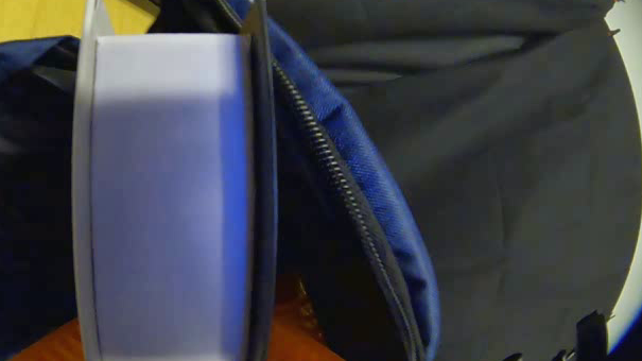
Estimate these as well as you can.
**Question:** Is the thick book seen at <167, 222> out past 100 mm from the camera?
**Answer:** No.

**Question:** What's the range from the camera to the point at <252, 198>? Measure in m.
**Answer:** Roughly 0.072 m from the viewpoint.

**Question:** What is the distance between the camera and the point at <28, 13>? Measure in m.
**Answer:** Roughly 0.198 m from the viewpoint.

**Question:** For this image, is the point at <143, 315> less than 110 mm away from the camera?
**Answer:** Yes.

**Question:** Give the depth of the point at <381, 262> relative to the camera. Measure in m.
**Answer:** The camera is 0.088 m from the point at <381, 262>.

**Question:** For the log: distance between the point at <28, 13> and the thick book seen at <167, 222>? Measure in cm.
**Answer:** About 33.6 cm.

